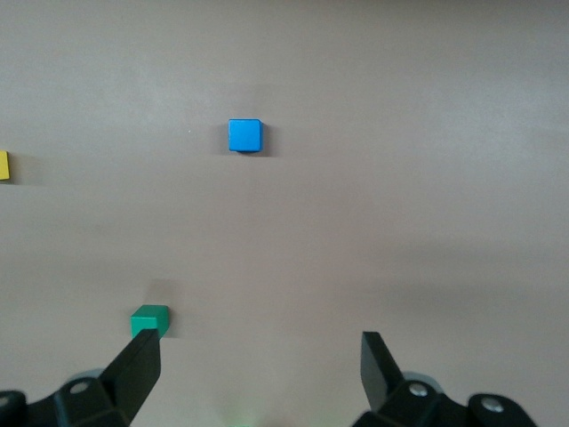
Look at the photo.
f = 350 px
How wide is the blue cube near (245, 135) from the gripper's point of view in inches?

about 2.1 in

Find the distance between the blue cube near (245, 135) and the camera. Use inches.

about 21.3 in

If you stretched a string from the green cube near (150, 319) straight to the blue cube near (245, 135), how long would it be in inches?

about 14.4 in

